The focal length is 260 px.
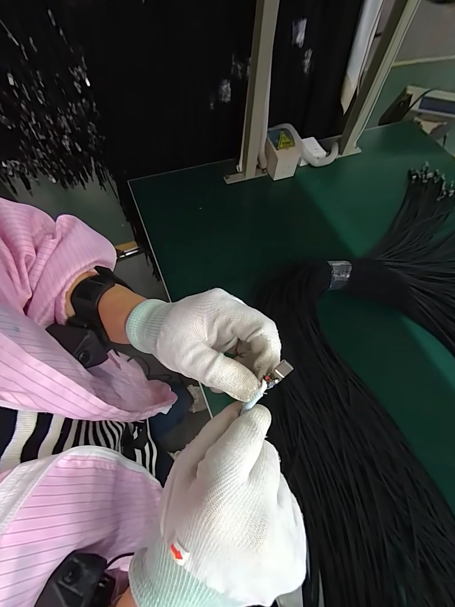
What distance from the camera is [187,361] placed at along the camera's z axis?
16.6 centimetres

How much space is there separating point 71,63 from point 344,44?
780mm

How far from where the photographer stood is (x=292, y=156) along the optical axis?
77.8 centimetres

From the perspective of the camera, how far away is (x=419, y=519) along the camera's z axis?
35.8 cm

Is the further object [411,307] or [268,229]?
[268,229]

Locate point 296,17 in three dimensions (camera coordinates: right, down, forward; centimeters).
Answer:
(18.6, -76.1, 81.8)

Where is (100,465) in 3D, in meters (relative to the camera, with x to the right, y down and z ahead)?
(-0.099, 0.129, 0.186)

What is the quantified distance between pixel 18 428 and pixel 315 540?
1.447ft

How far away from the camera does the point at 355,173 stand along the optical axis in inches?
33.88

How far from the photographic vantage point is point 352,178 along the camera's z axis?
0.856 metres

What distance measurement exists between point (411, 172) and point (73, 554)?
3.582 ft

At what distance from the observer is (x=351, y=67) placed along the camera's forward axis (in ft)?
3.068

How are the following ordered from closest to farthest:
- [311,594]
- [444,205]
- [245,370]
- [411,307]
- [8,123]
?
1. [245,370]
2. [311,594]
3. [411,307]
4. [8,123]
5. [444,205]

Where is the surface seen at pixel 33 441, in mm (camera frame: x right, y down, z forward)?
(-122, 89, 151)

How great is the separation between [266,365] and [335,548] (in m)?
0.393

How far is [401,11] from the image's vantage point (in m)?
0.653

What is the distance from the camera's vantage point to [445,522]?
355 millimetres

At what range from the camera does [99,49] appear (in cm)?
68.1

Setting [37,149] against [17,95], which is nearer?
[17,95]

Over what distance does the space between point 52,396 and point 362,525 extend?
472 millimetres

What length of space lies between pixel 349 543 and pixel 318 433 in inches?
6.08

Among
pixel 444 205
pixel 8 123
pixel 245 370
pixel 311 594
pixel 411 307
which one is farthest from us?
pixel 444 205

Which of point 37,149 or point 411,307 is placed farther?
point 37,149
